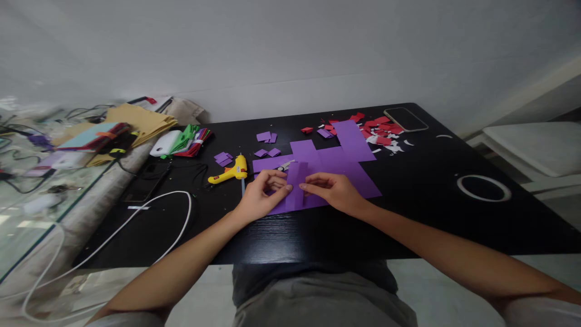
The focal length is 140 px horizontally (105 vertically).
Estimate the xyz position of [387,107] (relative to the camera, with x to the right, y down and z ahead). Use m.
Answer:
(0.376, -0.264, 0.523)

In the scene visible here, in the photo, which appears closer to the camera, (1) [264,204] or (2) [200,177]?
(1) [264,204]

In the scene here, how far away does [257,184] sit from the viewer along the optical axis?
0.28m

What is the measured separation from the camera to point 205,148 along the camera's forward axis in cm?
53.4

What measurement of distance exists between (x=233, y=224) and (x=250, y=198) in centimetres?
7.0

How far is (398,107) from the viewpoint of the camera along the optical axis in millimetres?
519

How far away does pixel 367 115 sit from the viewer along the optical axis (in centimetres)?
52.3

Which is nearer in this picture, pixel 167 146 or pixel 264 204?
pixel 264 204

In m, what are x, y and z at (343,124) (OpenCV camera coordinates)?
(0.201, -0.170, 0.488)

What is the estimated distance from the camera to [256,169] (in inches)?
17.06

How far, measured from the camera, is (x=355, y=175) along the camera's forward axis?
0.38 metres

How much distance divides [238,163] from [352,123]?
40.6 cm

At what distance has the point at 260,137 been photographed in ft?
1.64

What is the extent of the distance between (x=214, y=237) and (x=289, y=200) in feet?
0.53

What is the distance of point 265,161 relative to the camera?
44.1cm

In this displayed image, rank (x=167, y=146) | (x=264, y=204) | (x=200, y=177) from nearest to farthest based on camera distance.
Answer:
1. (x=264, y=204)
2. (x=200, y=177)
3. (x=167, y=146)

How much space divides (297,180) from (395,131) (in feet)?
1.34

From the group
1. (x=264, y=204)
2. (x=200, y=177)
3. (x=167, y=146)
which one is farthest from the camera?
(x=167, y=146)

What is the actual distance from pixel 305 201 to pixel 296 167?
12.8 cm

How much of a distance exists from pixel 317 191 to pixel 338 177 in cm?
5.7

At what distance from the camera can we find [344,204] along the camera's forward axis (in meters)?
0.26

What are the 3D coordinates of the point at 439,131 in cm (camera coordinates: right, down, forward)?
(47.3, -12.4, 43.7)
